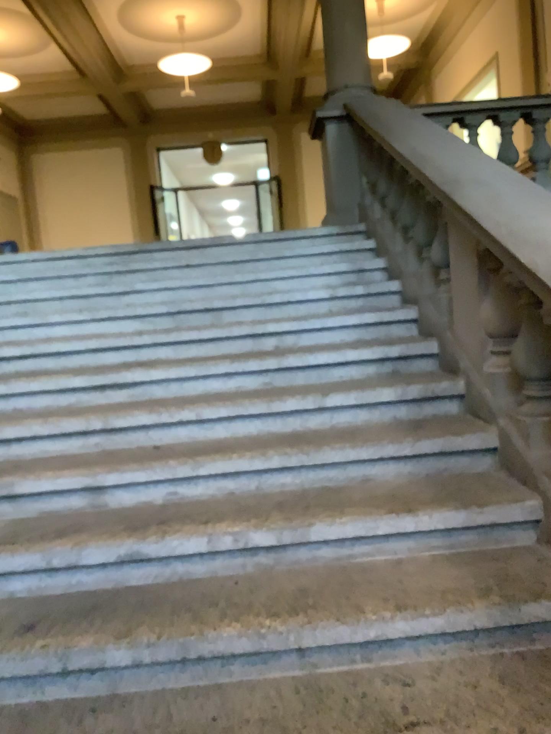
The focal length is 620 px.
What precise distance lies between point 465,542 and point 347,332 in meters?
1.45

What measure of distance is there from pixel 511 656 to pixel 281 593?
0.63 m

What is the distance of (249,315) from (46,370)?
3.61 feet

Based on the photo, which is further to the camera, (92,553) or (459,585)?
(92,553)

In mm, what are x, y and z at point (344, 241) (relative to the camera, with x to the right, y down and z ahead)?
(487, -820, 4289)

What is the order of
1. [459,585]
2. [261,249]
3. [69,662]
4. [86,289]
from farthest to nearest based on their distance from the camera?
[261,249] → [86,289] → [459,585] → [69,662]

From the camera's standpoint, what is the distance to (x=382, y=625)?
1627 millimetres

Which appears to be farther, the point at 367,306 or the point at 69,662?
the point at 367,306

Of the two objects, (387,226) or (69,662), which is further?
(387,226)

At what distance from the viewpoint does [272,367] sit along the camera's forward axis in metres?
2.94

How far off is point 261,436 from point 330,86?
3.27m

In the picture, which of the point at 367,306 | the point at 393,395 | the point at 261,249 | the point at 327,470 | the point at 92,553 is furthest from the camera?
the point at 261,249

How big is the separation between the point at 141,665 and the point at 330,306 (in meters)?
2.23

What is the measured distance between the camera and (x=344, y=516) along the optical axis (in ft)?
6.47

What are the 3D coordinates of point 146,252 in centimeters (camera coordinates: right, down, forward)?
(-91, -76, 438)

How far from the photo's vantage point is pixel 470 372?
2.52 metres

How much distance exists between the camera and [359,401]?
104 inches

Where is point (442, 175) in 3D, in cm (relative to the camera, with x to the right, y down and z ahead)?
(71, -78, 261)

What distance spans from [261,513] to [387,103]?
3149 mm

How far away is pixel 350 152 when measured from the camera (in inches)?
189

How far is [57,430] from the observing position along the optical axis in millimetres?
2596

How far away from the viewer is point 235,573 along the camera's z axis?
1.91 meters

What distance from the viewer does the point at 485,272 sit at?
237cm
